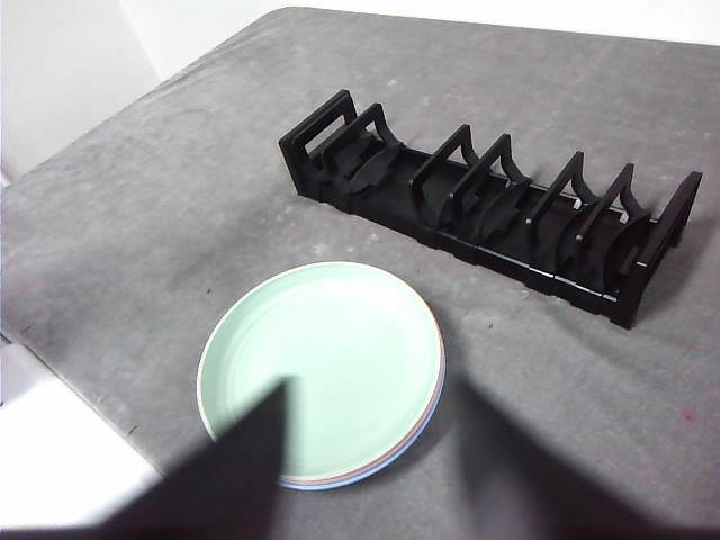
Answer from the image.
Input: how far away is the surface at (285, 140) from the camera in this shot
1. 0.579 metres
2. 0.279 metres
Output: 1
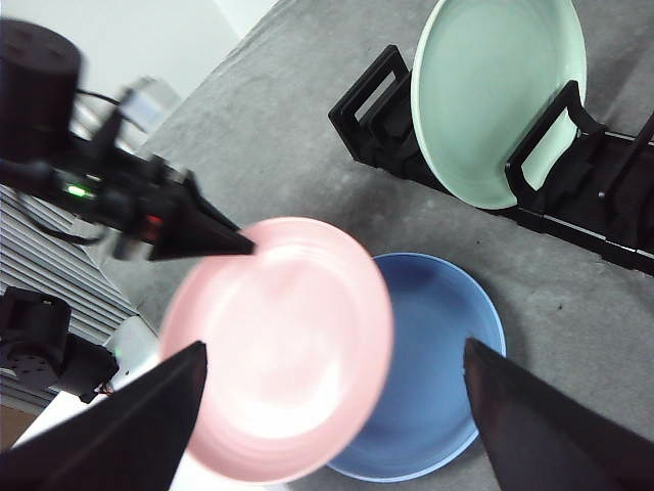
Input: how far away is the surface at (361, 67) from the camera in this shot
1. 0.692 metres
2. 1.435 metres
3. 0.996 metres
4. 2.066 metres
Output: 1
